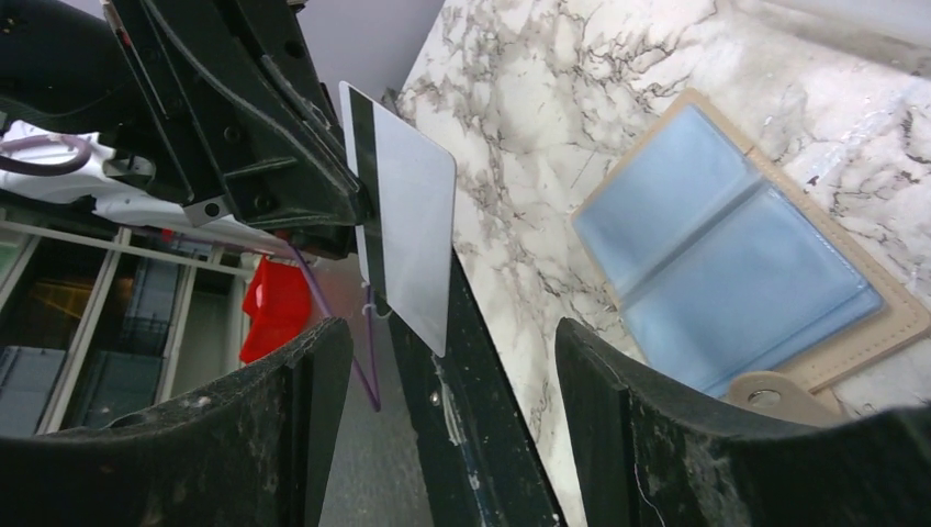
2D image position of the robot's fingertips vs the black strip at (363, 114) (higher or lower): lower
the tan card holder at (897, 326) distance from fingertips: 15.8cm
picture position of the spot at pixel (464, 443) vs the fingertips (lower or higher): lower
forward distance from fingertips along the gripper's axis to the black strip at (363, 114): 4.0cm
